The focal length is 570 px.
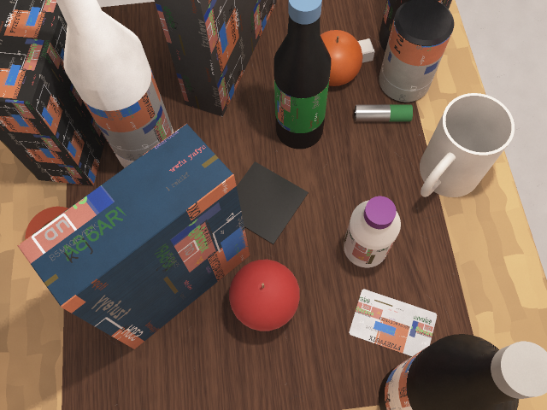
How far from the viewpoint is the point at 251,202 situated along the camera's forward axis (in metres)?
0.68

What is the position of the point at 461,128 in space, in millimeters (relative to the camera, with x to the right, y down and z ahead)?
(220, -90, 669)

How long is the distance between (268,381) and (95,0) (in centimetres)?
40.7

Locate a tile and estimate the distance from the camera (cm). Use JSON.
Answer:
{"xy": [267, 202], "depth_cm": 68.2}

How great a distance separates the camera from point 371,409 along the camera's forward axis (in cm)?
59.4

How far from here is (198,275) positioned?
0.58 meters

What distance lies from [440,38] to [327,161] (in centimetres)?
19.1

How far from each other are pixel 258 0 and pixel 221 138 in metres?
0.18

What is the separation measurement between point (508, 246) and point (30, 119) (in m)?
0.53

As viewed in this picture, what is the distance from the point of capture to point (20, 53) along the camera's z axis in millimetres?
546

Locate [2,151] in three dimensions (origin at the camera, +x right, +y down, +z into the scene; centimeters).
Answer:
(-34.0, -6.7, 71.8)

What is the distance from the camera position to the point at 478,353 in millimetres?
388

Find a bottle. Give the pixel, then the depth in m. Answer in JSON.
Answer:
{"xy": [372, 231], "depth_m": 0.568}

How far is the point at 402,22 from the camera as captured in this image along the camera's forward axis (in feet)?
2.06

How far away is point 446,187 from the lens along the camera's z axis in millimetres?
661

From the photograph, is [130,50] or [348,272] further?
[348,272]

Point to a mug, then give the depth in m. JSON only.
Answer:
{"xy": [471, 131], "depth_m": 0.668}

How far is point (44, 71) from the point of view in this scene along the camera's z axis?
1.782 ft

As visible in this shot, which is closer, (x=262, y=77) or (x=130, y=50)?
(x=130, y=50)

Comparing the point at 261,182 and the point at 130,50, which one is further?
the point at 261,182
